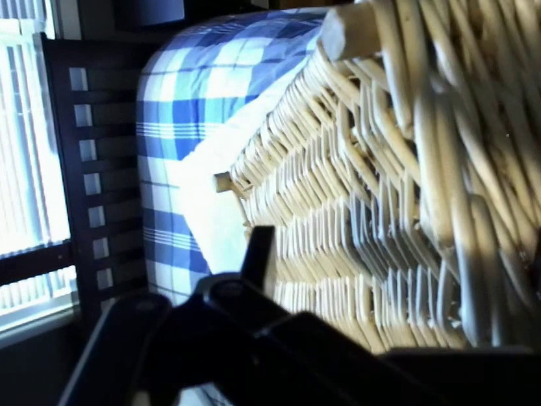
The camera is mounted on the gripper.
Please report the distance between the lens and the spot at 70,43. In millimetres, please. 1398 millimetres
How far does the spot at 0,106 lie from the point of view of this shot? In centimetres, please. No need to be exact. 135 centimetres
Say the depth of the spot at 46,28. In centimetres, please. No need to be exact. 138 centimetres
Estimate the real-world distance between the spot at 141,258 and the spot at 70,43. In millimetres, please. 696 millimetres
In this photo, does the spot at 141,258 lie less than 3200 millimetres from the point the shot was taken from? yes
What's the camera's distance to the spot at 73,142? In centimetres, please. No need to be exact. 144 centimetres
